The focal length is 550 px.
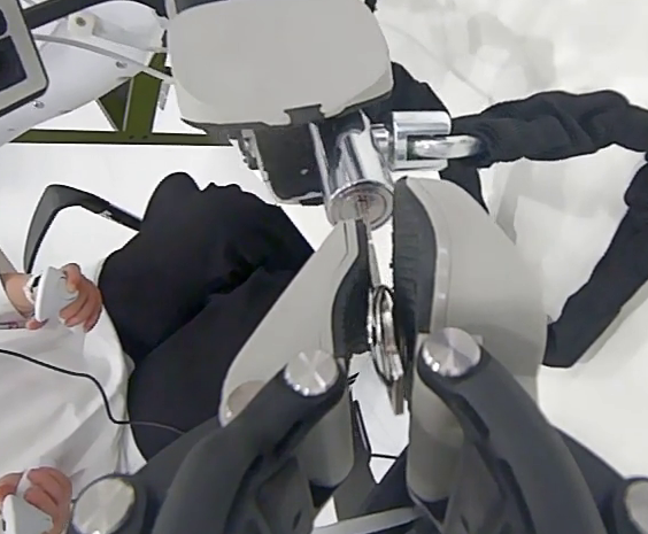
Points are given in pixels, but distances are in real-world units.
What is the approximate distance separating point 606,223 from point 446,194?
0.176 metres

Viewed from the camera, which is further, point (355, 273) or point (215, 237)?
point (215, 237)

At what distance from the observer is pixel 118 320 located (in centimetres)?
91.3

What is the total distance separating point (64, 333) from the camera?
2.836 feet

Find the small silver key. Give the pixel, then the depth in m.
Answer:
(382, 314), 0.118 m

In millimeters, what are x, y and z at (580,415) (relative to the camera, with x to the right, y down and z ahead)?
(136, 81, 283)

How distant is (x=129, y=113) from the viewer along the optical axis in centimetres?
99.3

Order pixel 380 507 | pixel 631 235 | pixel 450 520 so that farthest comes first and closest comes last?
pixel 380 507, pixel 631 235, pixel 450 520

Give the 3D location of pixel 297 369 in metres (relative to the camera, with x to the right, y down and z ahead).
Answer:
(-0.004, 0.016, 0.088)

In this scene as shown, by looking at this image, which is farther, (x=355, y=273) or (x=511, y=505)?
(x=355, y=273)

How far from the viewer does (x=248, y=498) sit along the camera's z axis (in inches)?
2.94

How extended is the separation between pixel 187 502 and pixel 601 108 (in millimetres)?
196

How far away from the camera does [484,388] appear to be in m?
0.082

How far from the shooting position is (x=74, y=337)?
0.869 metres

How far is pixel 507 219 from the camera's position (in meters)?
0.299

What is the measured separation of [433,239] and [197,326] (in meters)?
0.762

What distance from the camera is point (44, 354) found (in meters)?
0.838

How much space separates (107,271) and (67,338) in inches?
4.66
